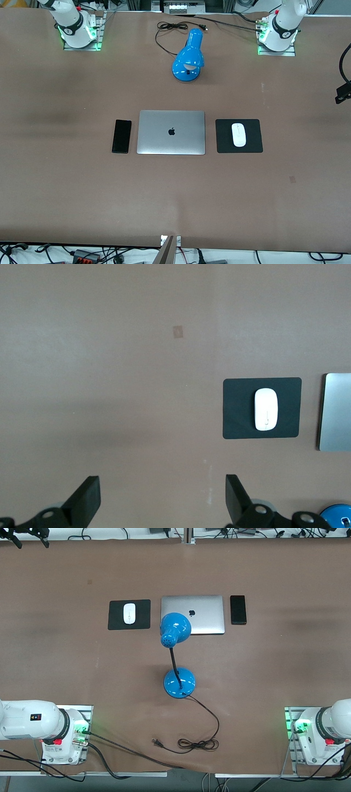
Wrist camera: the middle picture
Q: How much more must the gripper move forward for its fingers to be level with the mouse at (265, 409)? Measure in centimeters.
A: roughly 38 centimeters
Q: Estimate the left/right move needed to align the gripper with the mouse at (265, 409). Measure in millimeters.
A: right 236 millimeters
